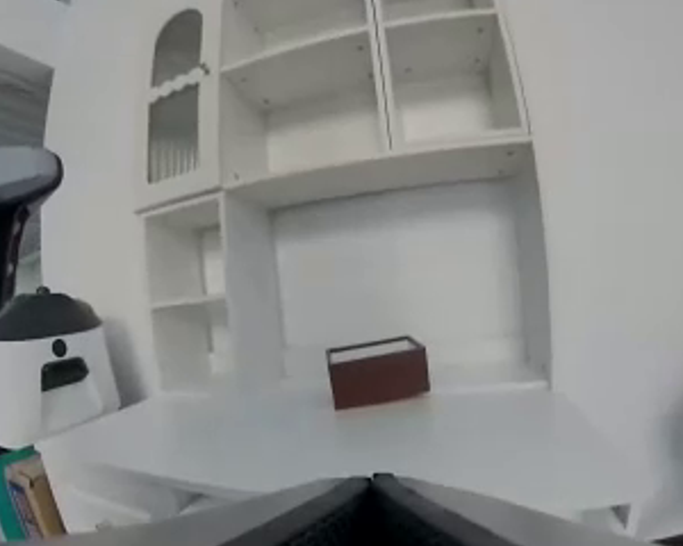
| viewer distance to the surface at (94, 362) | 93.2 cm. |
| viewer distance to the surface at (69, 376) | 82.6 cm. |
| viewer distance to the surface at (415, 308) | 88.0 cm. |
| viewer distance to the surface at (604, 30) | 71.3 cm. |
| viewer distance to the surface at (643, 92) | 68.6 cm. |
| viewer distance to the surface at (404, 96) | 89.2 cm. |
